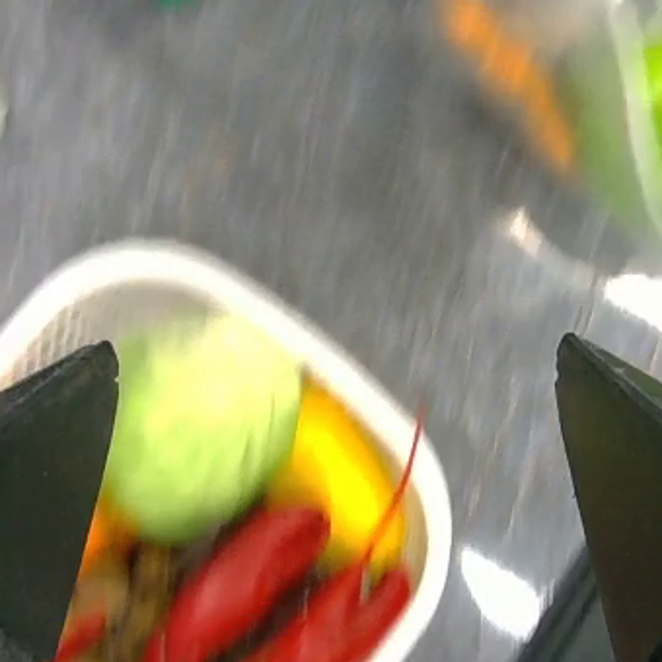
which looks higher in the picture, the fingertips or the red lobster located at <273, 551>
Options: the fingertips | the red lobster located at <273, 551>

the fingertips

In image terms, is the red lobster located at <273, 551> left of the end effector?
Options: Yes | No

Yes

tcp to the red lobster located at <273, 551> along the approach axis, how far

2.6 cm.

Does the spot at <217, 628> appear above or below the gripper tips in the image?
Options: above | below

below

